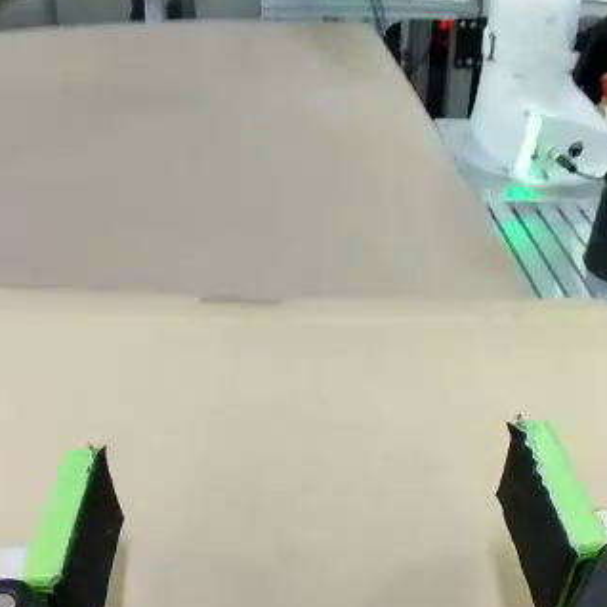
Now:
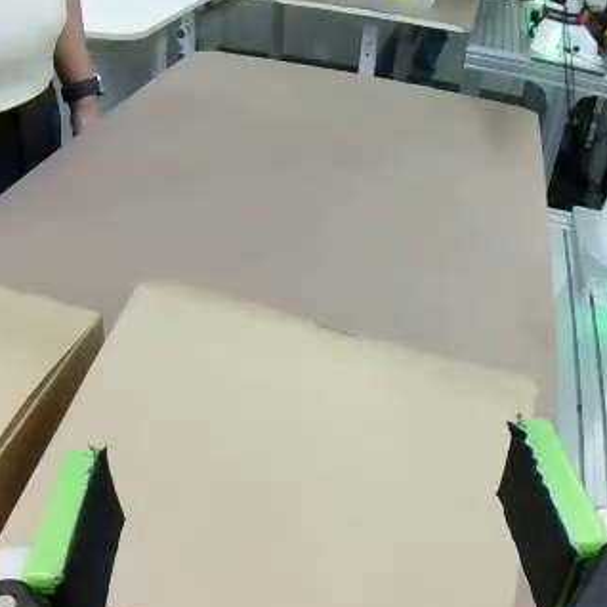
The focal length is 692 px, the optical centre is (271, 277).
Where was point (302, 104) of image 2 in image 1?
[94, 63]
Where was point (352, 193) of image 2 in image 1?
[182, 143]
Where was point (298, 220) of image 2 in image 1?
[121, 189]
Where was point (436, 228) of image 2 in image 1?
[303, 160]
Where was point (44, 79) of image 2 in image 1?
out of view
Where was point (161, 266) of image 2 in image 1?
out of view
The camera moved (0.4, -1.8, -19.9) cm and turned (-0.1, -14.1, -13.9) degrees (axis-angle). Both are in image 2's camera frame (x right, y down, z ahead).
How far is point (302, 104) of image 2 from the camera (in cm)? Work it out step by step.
In image 1: (94, 63)
Lens distortion: too large to triangulate
Depth ≈ 98.4 cm
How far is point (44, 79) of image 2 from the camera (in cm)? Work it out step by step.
In image 1: out of view, so can't triangulate
Depth ≈ 87.5 cm
